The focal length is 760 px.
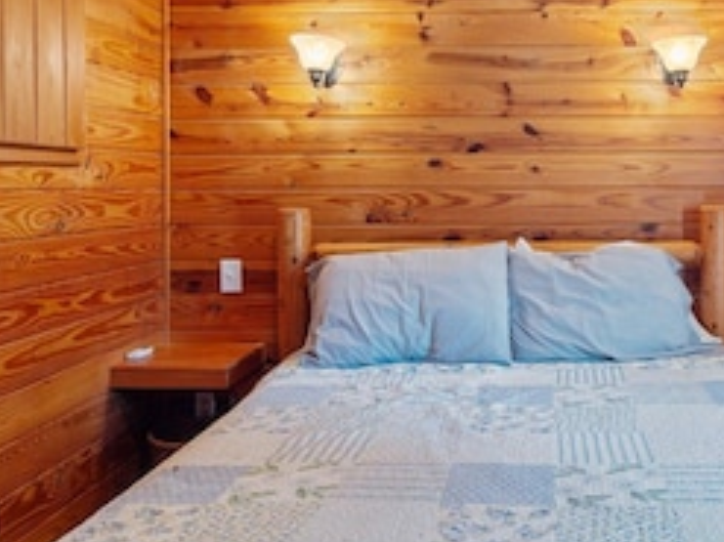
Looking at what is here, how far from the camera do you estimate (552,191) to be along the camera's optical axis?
2.67 meters

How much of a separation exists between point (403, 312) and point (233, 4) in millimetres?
1323

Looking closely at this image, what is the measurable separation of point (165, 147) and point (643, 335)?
183 cm

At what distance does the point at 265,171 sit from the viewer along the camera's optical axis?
2891 mm

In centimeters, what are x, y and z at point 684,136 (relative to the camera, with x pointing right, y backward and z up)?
(117, -254, 48)

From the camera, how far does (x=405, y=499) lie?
55.5 inches

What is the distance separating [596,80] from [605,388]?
1161mm

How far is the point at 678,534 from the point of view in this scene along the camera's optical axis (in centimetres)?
119

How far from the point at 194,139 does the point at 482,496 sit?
6.41 ft

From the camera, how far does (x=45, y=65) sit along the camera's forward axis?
2226mm

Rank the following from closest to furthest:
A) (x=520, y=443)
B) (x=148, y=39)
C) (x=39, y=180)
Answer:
(x=520, y=443), (x=39, y=180), (x=148, y=39)

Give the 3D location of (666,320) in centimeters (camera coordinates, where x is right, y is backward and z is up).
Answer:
(97, -231, -16)

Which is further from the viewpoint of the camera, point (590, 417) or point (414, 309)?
point (414, 309)

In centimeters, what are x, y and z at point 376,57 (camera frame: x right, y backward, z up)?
(7, -273, 78)

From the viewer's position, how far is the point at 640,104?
101 inches

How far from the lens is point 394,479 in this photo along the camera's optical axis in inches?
59.3

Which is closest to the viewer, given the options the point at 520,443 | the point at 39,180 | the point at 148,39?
the point at 520,443

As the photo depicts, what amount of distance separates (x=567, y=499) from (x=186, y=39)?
2.22 metres

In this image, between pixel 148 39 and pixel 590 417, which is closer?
pixel 590 417

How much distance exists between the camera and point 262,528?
4.40 ft

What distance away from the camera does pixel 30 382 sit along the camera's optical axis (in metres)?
2.31

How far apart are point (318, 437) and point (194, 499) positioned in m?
0.34

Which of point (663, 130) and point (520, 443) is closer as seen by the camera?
point (520, 443)
